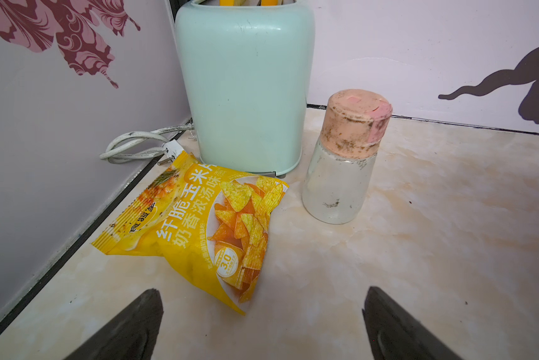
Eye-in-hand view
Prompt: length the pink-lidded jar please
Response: 11.8 cm

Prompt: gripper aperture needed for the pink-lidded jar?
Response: 5.0 cm

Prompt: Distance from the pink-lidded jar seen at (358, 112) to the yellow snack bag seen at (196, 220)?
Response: 14.6 cm

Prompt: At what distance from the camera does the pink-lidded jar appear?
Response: 15.3 cm

